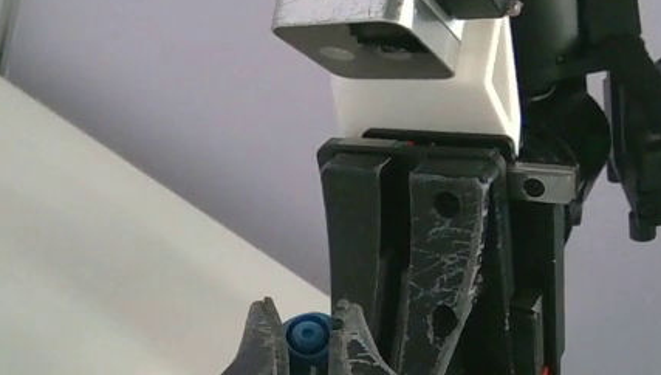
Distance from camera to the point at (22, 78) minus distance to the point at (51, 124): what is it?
16.0 cm.
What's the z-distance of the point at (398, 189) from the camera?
20.0 cm.
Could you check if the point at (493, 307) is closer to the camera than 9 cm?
No.
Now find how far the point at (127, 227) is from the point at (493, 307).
46.3 cm.
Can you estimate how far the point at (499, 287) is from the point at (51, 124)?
57.8 cm.
